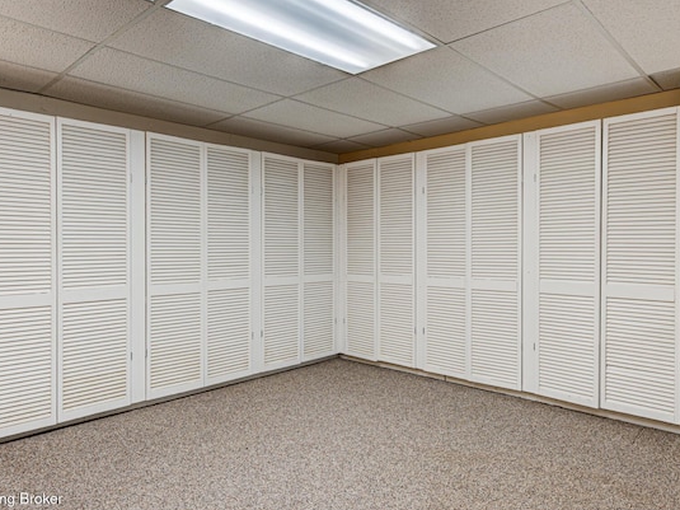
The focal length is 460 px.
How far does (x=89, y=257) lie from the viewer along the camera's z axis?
3468mm

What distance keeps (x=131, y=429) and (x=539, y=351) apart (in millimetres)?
3247

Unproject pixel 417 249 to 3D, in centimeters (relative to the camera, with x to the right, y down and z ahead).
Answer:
(78, -5, 470)

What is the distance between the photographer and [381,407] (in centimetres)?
380

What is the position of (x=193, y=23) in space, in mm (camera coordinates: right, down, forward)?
(-733, -1159, 2280)

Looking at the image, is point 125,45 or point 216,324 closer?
point 125,45

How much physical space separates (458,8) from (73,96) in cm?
283

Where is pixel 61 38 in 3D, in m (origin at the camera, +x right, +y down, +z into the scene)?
(-1.50, -1.16, 2.43)

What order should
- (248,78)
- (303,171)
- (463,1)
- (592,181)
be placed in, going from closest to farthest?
1. (463,1)
2. (248,78)
3. (592,181)
4. (303,171)

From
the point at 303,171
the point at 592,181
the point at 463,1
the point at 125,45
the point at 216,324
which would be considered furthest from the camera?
the point at 303,171

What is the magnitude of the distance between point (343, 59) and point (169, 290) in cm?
241

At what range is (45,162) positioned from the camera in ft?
10.6

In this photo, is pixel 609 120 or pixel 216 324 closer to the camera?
pixel 609 120

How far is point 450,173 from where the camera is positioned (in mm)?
4418

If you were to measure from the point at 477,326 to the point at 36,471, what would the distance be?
3.48 m

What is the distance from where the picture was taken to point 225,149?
4.34 m

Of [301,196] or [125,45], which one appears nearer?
[125,45]

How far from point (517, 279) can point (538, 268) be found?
0.19m

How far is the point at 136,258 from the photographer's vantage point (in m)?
3.74

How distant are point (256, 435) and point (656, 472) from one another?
8.11 feet

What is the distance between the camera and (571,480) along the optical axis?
264 cm

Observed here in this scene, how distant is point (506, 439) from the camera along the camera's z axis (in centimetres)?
318

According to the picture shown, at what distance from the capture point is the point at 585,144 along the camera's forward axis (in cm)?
360
